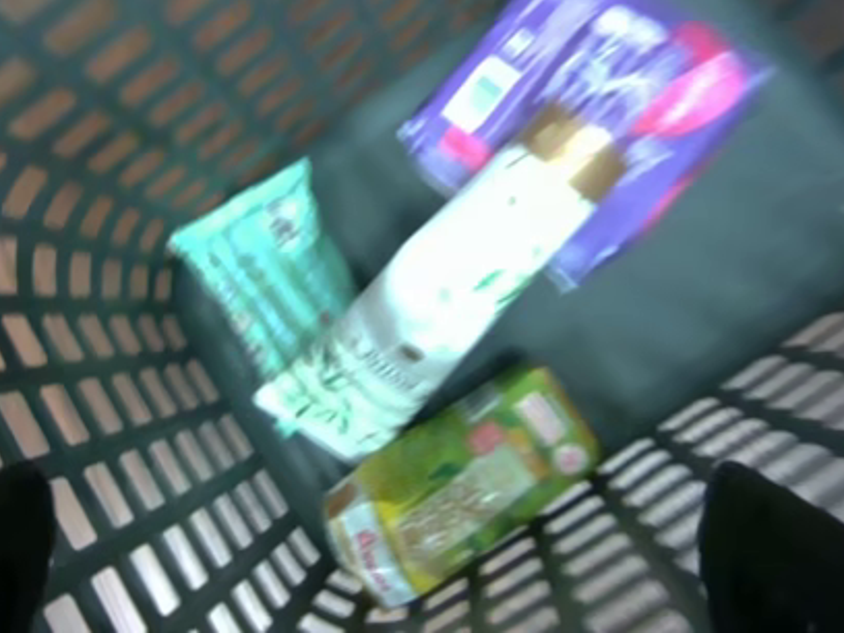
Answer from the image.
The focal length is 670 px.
Question: The teal packet at (259, 251) is to the right of the end effector, true? Answer yes or no.
Answer: no

Question: The yellow-green packet at (433, 499) is to the right of the end effector, true? Answer yes or no.
Answer: yes

Question: Vertically, in the tool's frame, how far is it from the tool tip's line to the yellow-green packet at (433, 499)?
Answer: 168 millimeters down

